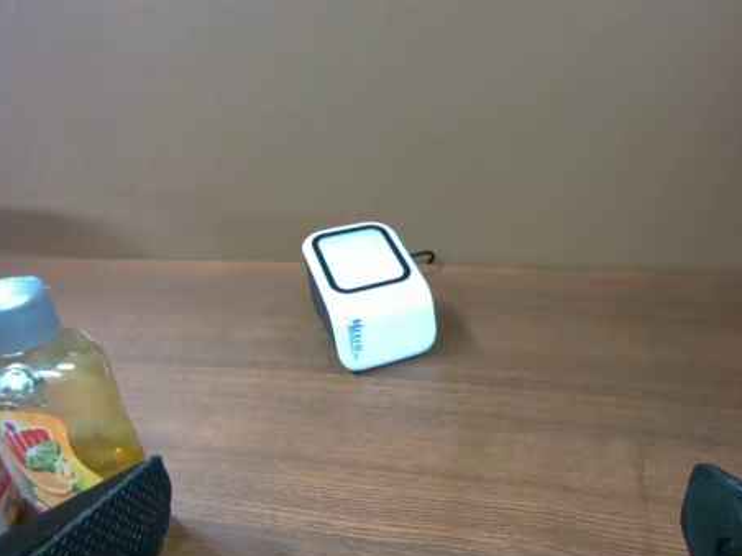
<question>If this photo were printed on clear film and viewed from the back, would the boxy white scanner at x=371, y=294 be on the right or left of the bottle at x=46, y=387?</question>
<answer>left</answer>
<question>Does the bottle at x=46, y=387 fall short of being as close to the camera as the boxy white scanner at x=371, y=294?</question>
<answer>no</answer>
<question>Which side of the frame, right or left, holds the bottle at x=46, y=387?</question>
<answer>left</answer>
